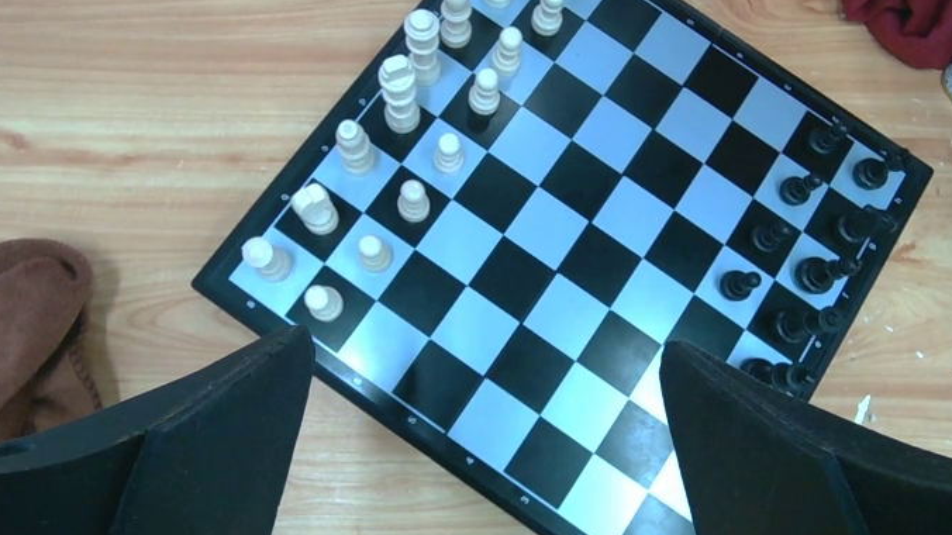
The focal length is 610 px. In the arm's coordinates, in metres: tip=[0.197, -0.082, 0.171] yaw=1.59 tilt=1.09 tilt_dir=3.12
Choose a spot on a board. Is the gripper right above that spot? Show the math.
Board: at (490, 345)
Where the gripper would land: (462, 378)
Gap right in the image ≈ 0.013 m
Gap up in the image ≈ 0.016 m
Image right, in the arm's axes = (cos(yaw), sin(yaw)) = (cos(1.59), sin(1.59)) = (-0.019, 1.000)
Image up, in the arm's axes = (-sin(yaw), cos(yaw)) = (-1.000, -0.019)
Move = gap right · image right + gap up · image up = 0.013 · (-0.019, 1.000) + 0.016 · (-1.000, -0.019) = (-0.016, 0.013) m
Goal = tip + move = (0.197, -0.082) + (-0.016, 0.013) = (0.181, -0.069) m
Distance to move = √((-0.016)² + 0.013²) = 0.021 m
Lined up (within 0.02 m)? 0.021 ≥ 0.02, so no
